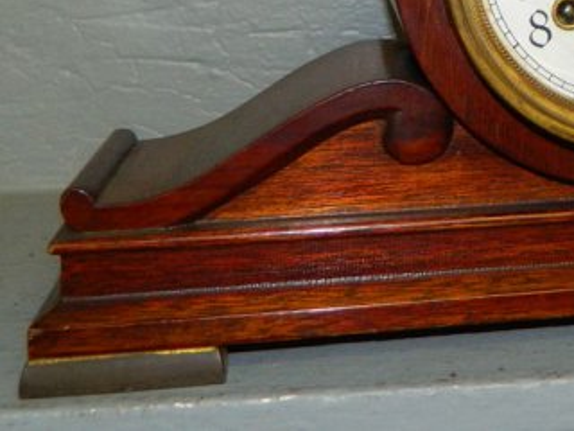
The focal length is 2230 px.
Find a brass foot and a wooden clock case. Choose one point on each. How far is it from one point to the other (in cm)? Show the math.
Brass foot: at (122, 372), depth ≈ 88.1 cm
Wooden clock case: at (533, 207), depth ≈ 91.1 cm
Difference across the image ≈ 17.4 cm
Depth difference = 91.1 - 88.1 = 3.0 cm
Distance = sqrt(difference across the image^2 + depth difference^2) = sqrt(17.4^2 + 3.0^2) = 17.7 cm
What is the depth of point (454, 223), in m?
0.899
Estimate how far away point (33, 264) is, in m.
1.009
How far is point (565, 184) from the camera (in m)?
0.919
